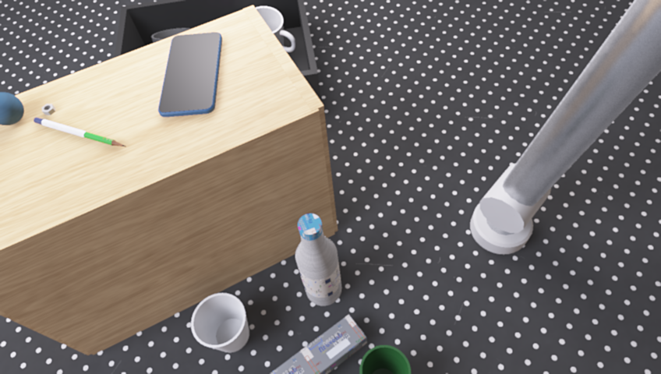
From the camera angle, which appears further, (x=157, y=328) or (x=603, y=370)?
(x=157, y=328)

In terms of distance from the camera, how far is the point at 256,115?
56.3cm

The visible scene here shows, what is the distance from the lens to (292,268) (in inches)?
31.86

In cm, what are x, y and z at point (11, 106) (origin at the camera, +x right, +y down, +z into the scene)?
(-37.9, -9.6, 55.7)

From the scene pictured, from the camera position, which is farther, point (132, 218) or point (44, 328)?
point (44, 328)

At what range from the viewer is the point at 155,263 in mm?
641

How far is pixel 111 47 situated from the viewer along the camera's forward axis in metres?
1.152

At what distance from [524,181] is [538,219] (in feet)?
0.711

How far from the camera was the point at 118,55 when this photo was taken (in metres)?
0.953

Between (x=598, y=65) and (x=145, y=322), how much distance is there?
2.348 ft

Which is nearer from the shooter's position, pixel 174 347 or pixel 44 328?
pixel 44 328

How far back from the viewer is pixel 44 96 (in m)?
0.604

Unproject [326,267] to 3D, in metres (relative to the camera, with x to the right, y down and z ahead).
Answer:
(-0.005, 0.112, 0.652)

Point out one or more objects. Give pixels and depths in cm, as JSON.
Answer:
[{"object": "bottle", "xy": [317, 262], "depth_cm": 64.0}, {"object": "pen", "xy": [77, 132], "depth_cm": 55.8}, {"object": "phone", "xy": [191, 75], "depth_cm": 59.6}, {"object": "cup", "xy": [220, 322], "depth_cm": 76.0}]

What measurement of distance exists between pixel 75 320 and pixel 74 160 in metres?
0.249

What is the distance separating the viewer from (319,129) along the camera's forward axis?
0.590 m

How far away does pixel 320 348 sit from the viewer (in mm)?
697

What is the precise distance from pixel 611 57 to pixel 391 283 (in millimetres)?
471
